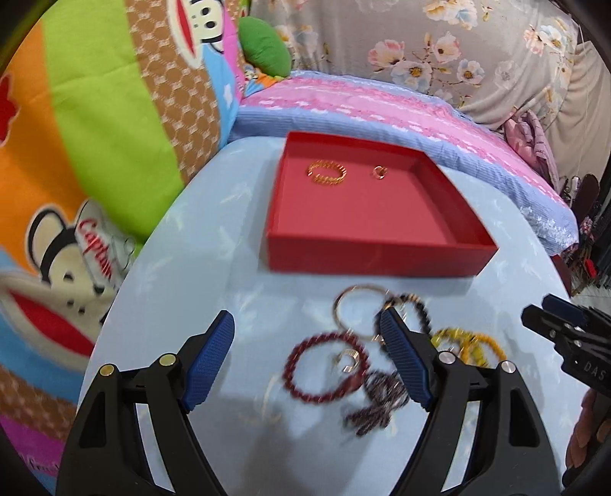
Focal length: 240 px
The red tray at pixel (x=374, y=256) is at a depth of 198 millimetres.
Point (x=361, y=203) is at a depth of 302 millimetres.
Point (x=469, y=283) is at a depth of 224 millimetres.
Point (x=385, y=274) is at a depth of 219 millimetres.
Point (x=281, y=270) is at a depth of 216 millimetres.
Point (x=324, y=392) is at a depth of 149 millimetres.
Depth-wise, of point (x=171, y=313) and point (x=379, y=424), the nearer is point (x=379, y=424).
The Euclidean distance from point (x=361, y=203) to point (x=379, y=424) measures 256 millimetres.
